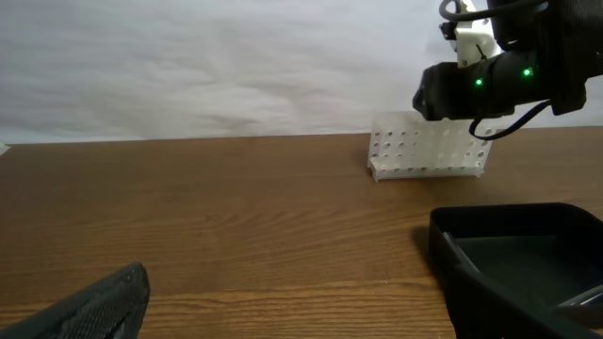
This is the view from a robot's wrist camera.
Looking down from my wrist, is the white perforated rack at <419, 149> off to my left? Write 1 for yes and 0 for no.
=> 0
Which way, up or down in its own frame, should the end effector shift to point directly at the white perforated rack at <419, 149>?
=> Move the gripper down.
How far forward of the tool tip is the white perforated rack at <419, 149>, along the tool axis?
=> The white perforated rack at <419, 149>: 36.7 cm.
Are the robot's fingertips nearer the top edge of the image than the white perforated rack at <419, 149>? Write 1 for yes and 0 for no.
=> 0.
